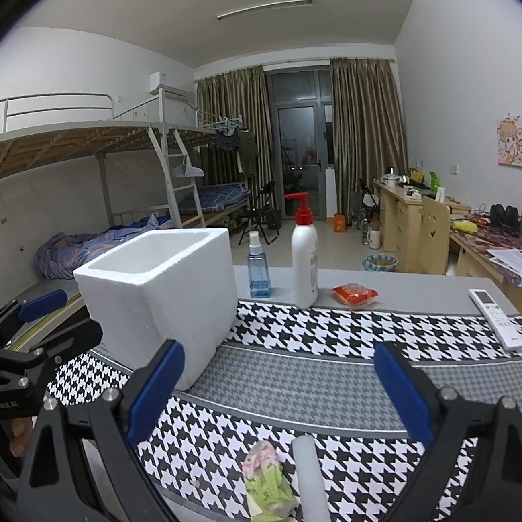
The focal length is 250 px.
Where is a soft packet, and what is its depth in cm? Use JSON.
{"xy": [268, 477], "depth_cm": 14.7}
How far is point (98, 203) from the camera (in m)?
2.044
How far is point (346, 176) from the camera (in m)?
3.435
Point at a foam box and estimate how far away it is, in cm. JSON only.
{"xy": [158, 297], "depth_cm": 22.4}
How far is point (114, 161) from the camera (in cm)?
214.9
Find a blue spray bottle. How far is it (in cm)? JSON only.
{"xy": [259, 267], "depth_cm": 46.4}
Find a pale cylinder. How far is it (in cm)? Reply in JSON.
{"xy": [310, 477], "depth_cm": 16.4}
